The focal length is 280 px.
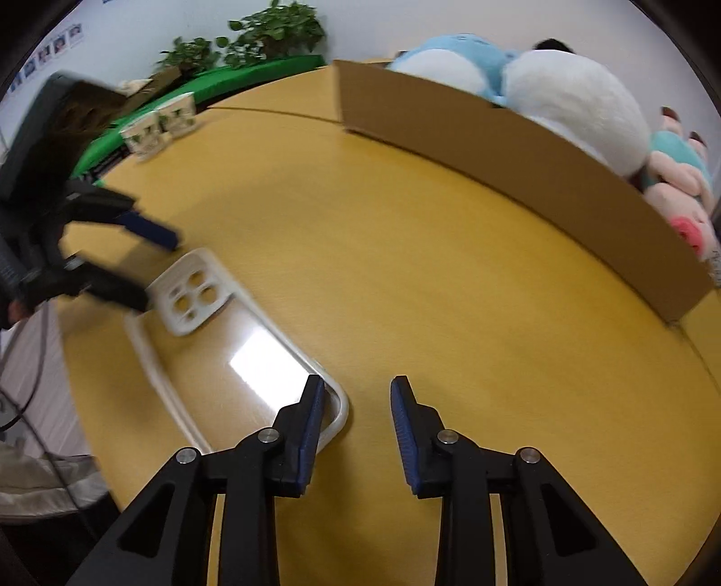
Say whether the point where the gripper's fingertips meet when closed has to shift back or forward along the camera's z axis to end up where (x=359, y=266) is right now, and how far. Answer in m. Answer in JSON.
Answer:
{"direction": "forward", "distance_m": 0.031}

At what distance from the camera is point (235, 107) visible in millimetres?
374

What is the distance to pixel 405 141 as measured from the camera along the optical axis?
9.00 inches

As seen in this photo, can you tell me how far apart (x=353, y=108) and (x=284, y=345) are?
0.25m

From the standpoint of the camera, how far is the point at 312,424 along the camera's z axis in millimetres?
86

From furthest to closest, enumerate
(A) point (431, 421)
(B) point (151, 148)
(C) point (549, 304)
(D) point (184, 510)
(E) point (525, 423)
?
(B) point (151, 148) > (C) point (549, 304) > (E) point (525, 423) > (A) point (431, 421) > (D) point (184, 510)

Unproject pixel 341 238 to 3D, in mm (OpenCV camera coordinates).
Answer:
(-9, -46, 174)

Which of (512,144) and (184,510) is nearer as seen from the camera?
(184,510)

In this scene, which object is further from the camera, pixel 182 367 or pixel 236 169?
pixel 236 169

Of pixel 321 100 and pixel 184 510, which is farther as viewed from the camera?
pixel 321 100

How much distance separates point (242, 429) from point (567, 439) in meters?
0.16

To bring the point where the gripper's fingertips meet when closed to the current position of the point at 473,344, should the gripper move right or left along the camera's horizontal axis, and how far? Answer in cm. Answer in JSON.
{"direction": "right", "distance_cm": 5.9}

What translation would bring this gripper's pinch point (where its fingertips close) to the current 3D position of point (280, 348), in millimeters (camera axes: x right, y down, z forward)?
(-39, -17, 6)

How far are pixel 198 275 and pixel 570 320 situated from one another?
0.24 m

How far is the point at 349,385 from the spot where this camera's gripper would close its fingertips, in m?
0.006

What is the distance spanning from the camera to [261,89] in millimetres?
452

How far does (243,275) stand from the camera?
0.16m

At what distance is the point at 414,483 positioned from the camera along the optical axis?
65 mm

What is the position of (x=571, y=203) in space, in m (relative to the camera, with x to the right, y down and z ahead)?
(0.173, -0.085, 0.160)

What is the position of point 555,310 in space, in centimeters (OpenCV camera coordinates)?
(12.7, 0.0, 14.3)

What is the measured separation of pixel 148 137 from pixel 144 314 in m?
0.37

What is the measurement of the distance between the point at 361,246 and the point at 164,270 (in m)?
0.14

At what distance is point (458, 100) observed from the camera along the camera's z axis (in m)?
0.16

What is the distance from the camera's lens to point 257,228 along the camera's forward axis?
182mm

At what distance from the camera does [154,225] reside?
6.21 inches

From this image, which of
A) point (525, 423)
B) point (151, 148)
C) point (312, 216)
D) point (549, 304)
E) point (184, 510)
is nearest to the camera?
point (184, 510)

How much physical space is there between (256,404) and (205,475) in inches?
2.31
